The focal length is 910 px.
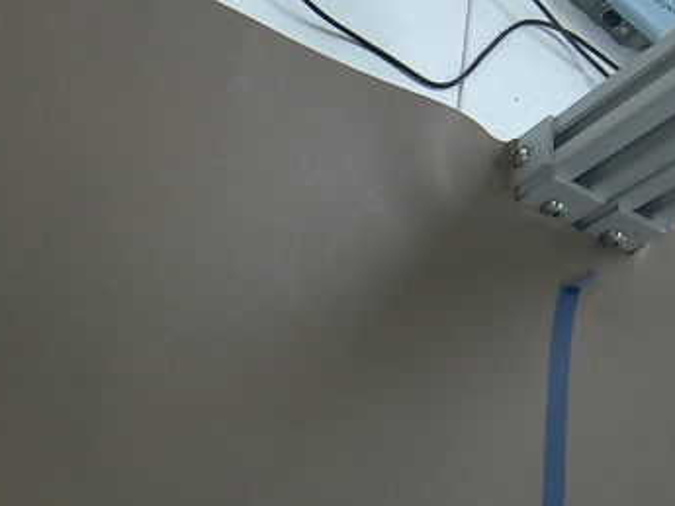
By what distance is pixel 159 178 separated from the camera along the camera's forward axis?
312 mm

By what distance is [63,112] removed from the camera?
0.303 m

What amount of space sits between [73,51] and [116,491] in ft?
0.509

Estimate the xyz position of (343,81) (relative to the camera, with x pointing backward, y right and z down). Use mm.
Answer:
(-376, 2, -70)

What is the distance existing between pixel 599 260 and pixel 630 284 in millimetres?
19

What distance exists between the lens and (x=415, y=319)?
1.128 feet

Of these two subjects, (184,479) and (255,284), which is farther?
(255,284)

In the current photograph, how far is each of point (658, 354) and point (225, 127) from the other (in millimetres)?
209

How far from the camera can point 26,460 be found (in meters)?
0.250

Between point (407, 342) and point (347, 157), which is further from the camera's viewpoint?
point (347, 157)

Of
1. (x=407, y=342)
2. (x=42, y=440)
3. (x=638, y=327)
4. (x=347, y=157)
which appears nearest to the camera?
(x=42, y=440)

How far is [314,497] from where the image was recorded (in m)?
0.292

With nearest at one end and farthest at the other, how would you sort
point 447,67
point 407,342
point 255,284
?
point 255,284
point 407,342
point 447,67

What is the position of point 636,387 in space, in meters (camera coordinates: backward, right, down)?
(-0.389, 0.122, 0.056)

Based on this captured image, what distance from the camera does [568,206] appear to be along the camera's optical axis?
393 mm

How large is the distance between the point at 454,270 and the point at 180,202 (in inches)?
4.52

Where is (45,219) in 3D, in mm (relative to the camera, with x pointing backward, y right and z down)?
(-284, -93, -11)

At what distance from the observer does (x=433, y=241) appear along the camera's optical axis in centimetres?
36.5

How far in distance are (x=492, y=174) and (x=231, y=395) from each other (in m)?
0.164

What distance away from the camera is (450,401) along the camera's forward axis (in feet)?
1.104

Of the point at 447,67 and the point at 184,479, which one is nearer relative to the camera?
the point at 184,479

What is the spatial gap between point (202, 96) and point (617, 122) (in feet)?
0.505

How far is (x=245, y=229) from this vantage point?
0.321 m
